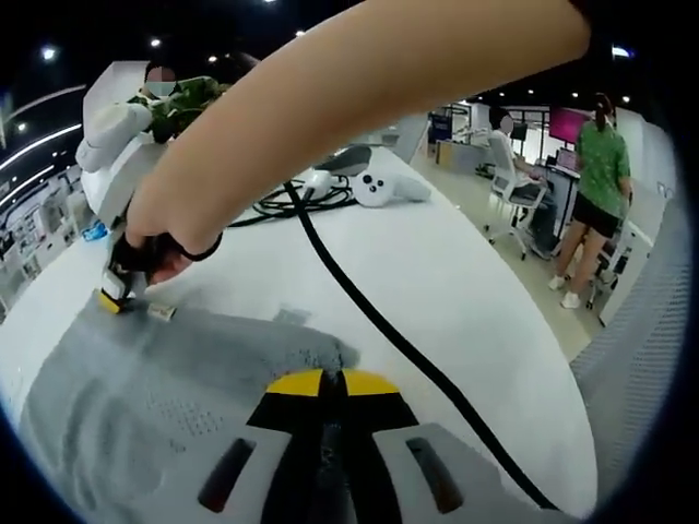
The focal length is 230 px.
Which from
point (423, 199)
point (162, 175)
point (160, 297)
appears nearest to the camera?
point (162, 175)

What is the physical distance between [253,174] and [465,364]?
15.8cm

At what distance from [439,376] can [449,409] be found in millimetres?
24

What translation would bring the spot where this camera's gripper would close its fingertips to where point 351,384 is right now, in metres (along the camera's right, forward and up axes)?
(0.007, -0.031, -0.002)

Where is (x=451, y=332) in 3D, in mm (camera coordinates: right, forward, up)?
(77, 147, -47)

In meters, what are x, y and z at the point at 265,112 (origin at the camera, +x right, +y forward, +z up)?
(-0.028, 0.069, 0.057)

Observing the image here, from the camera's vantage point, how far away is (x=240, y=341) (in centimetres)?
14.1

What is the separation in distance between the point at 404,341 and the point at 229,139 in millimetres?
148

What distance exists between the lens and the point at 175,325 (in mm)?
150

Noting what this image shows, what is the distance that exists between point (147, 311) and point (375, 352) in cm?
20.9

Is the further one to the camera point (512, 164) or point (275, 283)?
point (512, 164)

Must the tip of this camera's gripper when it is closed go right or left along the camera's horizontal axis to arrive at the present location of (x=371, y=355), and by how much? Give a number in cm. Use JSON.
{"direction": "right", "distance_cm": 2.1}

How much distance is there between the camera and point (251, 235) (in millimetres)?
288

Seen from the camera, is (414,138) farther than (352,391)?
Yes

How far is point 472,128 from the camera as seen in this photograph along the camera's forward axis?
494.3cm

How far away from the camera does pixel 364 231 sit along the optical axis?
283 millimetres

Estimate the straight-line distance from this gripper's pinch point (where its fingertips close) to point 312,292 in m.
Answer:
0.075

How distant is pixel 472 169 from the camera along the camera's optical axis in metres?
4.800

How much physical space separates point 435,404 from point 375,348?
5.3 cm

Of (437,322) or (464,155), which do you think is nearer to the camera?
(437,322)

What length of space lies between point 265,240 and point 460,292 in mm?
222

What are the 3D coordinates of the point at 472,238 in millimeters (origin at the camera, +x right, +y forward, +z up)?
(170, 267, 36)

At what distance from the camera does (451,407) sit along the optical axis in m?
0.100

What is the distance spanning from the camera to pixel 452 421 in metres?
0.093

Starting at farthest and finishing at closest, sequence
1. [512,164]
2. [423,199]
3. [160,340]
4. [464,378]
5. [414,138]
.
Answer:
[512,164]
[414,138]
[423,199]
[160,340]
[464,378]

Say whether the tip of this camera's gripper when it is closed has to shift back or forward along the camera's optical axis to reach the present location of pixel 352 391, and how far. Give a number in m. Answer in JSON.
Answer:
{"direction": "back", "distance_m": 0.036}

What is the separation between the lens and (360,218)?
0.320 metres
